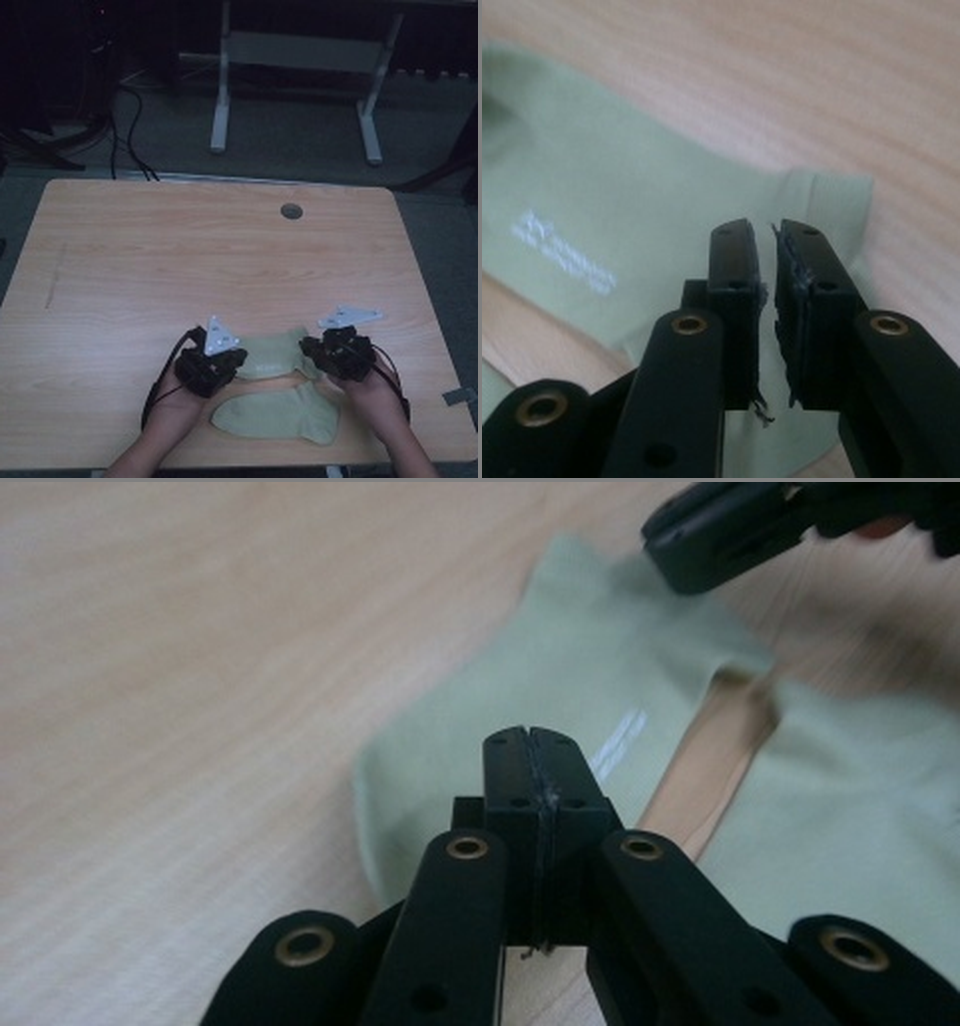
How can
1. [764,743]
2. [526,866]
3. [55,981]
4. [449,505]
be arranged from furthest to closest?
[449,505] > [764,743] > [55,981] > [526,866]

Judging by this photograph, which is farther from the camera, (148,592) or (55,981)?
(148,592)

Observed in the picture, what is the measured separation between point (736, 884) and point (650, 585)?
0.129 metres

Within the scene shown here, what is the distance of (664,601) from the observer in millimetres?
204

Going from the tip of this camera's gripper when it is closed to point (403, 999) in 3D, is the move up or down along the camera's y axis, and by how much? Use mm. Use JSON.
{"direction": "down", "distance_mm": 17}

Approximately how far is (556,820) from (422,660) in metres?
0.111

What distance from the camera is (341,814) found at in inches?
5.58

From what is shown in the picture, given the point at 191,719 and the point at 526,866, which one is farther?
the point at 191,719

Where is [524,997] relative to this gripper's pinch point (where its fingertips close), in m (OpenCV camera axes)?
(0.001, 0.052, 0.007)

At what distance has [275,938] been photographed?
0.196 ft

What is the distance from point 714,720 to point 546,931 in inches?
4.78

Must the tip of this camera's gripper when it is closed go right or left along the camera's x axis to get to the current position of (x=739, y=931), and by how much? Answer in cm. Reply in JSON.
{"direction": "right", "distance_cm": 2.0}

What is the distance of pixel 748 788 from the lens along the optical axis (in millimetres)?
157

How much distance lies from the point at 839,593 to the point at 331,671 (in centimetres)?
22.1

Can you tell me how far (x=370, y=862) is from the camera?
13.5 cm

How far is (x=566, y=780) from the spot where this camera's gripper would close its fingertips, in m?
0.026

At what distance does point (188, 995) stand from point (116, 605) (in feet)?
0.466

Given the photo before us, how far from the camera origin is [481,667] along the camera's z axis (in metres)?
0.176

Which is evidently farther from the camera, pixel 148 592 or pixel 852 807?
pixel 148 592

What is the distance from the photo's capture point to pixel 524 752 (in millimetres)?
100

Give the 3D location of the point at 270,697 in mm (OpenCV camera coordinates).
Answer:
(-69, -18, 161)

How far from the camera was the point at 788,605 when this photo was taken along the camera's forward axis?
0.210m

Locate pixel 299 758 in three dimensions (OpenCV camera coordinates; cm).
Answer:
(-5.5, 0.1, 15.0)

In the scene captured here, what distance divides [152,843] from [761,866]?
0.172 m

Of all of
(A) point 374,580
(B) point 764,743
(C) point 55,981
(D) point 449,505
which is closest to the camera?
(C) point 55,981

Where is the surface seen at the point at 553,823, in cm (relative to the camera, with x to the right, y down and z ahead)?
(1.2, 1.1, 7.9)

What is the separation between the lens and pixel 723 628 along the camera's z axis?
198 mm
